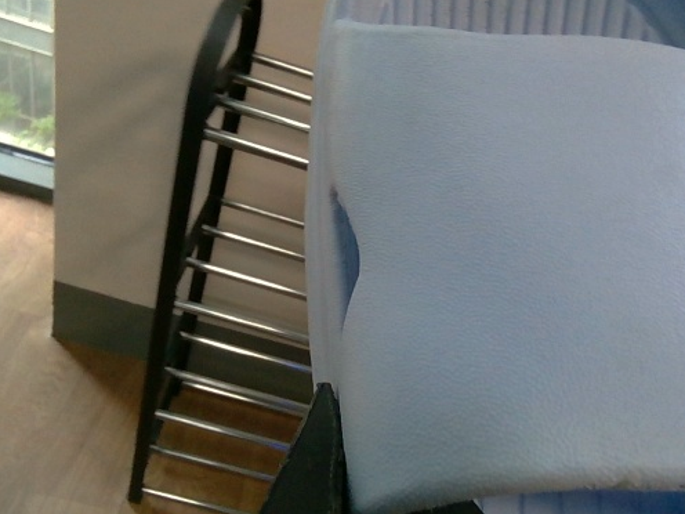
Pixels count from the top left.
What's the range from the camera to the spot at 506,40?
It's roughly 10 centimeters from the lens.
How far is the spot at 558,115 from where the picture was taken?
Looks like 9 centimeters.
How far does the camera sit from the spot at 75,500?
Roughly 58 centimeters from the viewpoint.
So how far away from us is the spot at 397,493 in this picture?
7 centimeters or so.
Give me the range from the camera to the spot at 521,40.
10 centimeters from the camera.
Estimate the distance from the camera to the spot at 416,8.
Approximately 15 centimeters.
